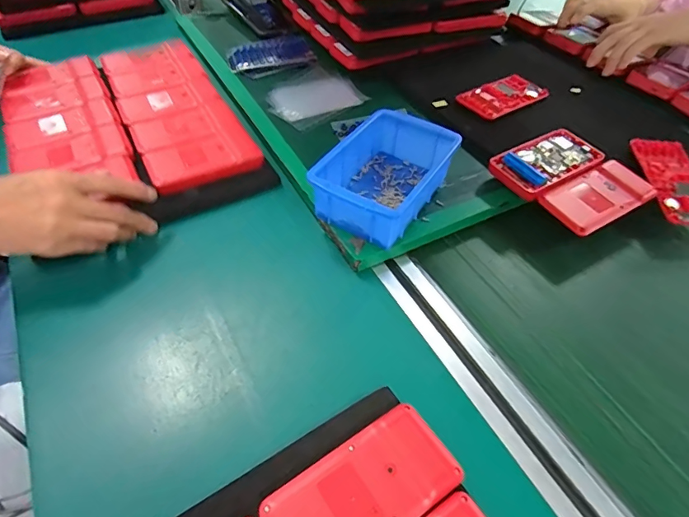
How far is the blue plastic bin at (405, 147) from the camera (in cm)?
45.3
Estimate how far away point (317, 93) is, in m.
0.588
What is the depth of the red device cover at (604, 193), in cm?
47.0
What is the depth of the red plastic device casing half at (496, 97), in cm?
59.0
